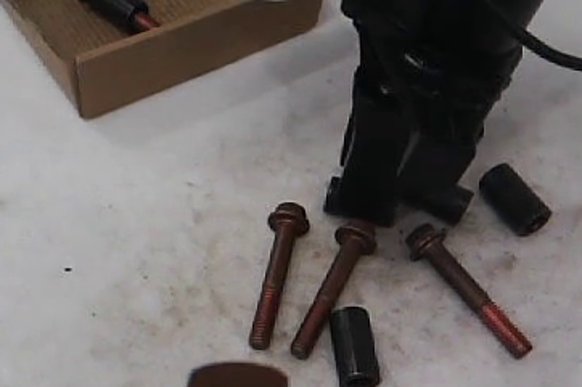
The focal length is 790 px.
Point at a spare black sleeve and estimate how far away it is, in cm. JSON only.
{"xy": [356, 350], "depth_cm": 33.6}
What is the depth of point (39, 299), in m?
0.359
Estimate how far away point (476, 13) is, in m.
0.286
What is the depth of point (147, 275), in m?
0.369
